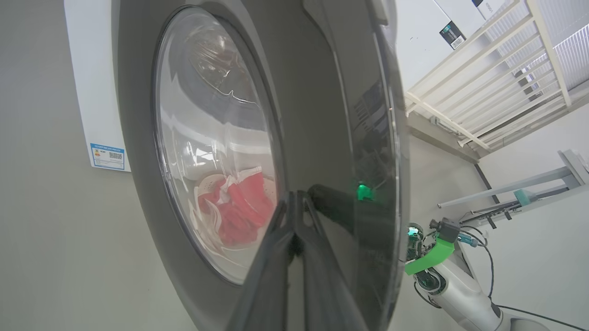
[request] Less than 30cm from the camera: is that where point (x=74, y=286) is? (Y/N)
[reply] N.
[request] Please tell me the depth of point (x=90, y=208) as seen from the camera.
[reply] 59.5cm.
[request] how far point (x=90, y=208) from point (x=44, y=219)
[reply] 9.6cm.
